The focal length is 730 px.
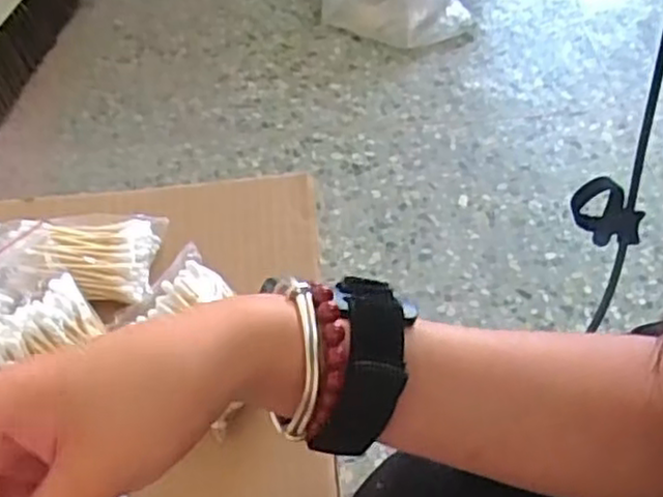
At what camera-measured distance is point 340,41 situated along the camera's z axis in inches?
53.15

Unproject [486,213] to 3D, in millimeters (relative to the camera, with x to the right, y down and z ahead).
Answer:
(230, -49, 1097)

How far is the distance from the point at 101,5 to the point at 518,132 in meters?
0.764

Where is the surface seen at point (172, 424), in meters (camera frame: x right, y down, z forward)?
(-0.050, 0.056, 0.227)

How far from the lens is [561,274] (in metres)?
1.021

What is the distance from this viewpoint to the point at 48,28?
127.7 centimetres

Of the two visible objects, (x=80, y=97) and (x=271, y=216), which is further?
(x=80, y=97)

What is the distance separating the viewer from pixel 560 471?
0.929ft

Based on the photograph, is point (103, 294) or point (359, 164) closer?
point (103, 294)

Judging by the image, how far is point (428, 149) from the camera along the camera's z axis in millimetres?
1177

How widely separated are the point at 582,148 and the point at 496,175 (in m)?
0.147

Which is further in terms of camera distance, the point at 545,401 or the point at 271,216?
the point at 271,216

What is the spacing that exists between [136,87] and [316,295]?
108.4 cm

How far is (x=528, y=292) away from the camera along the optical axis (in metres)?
0.997

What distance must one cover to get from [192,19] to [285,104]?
0.281 metres

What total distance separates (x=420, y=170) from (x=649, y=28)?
1.850 feet

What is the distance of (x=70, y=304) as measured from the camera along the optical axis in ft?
1.261

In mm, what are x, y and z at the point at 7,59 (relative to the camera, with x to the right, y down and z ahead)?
(-511, -293, 1214)

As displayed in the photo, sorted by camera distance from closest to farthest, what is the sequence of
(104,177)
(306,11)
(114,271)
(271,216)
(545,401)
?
(545,401) → (114,271) → (271,216) → (104,177) → (306,11)

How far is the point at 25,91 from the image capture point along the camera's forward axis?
48.07 inches

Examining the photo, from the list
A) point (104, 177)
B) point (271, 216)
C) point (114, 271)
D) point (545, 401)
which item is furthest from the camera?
point (104, 177)

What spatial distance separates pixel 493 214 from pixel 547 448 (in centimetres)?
84.1

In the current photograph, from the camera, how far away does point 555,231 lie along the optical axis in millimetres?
1070
